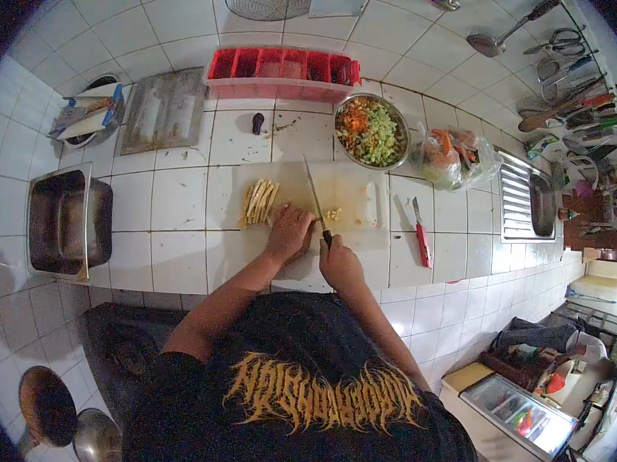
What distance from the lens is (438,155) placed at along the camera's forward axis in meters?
0.524

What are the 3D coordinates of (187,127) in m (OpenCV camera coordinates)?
(-0.305, -0.264, 0.500)

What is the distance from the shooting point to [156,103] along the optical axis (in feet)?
1.562

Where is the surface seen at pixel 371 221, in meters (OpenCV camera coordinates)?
(0.160, -0.026, 0.588)

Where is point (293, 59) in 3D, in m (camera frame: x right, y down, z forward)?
(-0.040, -0.429, 0.475)

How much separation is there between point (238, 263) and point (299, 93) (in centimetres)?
46.7

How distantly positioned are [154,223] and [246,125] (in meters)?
0.335

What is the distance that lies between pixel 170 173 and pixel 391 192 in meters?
0.577

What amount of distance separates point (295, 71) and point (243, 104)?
15.8 cm

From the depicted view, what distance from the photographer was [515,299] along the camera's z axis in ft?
6.321

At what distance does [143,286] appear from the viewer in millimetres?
487

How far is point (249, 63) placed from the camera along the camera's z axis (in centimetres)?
46.0

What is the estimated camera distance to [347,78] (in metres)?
0.505

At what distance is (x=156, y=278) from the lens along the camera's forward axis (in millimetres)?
496

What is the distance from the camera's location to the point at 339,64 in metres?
0.491

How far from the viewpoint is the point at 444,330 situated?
1681mm

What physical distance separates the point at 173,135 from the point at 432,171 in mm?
682

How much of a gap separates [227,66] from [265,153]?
25.3 centimetres
